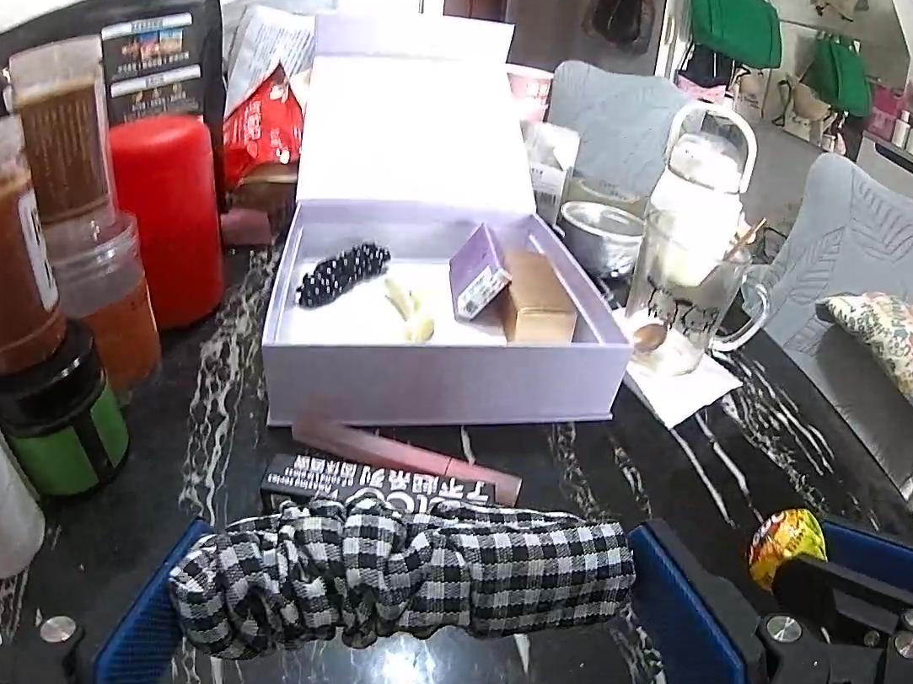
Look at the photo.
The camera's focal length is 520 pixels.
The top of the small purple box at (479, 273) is 50 millimetres above the work surface.
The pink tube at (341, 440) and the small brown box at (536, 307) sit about 165 millimetres from each other.
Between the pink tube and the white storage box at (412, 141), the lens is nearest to the pink tube.
